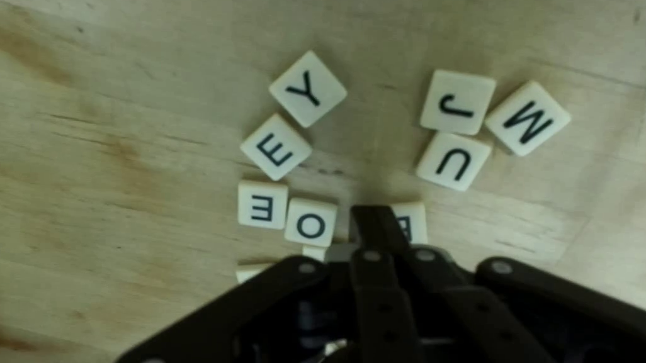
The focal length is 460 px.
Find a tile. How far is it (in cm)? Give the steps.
Pixel: (308, 90)
Endpoints: (286, 110), (330, 71)
Span in the image = √((330 − 286)² + (110 − 71)²) = 59 px
Actual span ≈ 1.9 cm
Depth = focal length × actual span / span in the image = 460 × 1.9 / 59 = 14.8 cm
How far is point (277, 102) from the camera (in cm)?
15.6
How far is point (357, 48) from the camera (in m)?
0.144
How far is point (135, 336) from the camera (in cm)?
22.8
